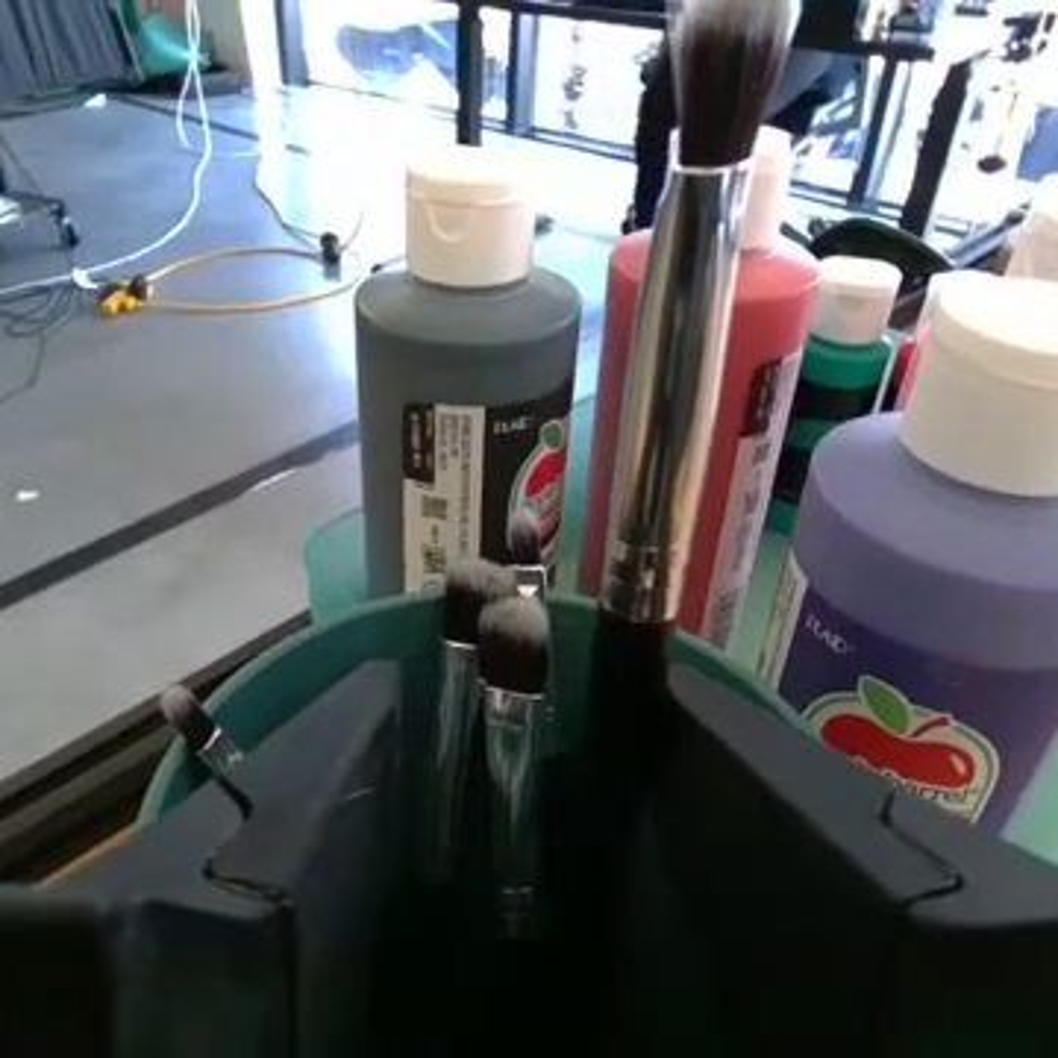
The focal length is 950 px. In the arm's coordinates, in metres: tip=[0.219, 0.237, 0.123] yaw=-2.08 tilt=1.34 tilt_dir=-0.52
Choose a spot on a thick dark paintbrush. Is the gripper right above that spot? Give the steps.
Thick dark paintbrush: pixel (677, 324)
Where the gripper would land: (519, 704)
Error right in the picture ~ 0.011 m
Error up in the picture ~ -0.002 m
Picture right, in the arm's axes = (cos(yaw), sin(yaw)) = (cos(-2.08), sin(-2.08)) = (-0.487, -0.873)
Picture up, in the arm's axes = (-sin(yaw), cos(yaw)) = (0.873, -0.487)
Move = error right * picture right + error up * picture up = 0.011 * (-0.487, -0.873) + (-0.002) * (0.873, -0.487) = (-0.007, -0.009) m
Target = tip + move = (0.219, 0.237) + (-0.007, -0.009) = (0.212, 0.228) m
Length of the move = sqrt((-0.007)**2 + (-0.009)**2) = 0.011 m
Lined up (within 0.02 m)? 0.011 < 0.02, so yes
